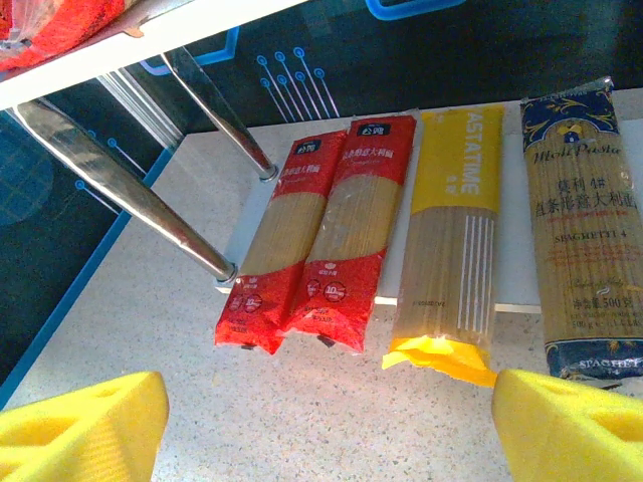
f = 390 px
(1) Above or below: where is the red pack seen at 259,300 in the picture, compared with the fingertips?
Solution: Above
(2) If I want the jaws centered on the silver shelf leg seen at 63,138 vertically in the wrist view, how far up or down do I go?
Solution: Up: 1.2 cm
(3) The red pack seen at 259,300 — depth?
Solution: ~39.5 cm
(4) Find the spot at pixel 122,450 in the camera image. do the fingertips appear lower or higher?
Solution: Higher
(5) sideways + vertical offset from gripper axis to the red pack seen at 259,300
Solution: Left: 6.6 cm, down: 15.2 cm
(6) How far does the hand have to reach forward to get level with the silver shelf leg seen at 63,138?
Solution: ~24.3 cm
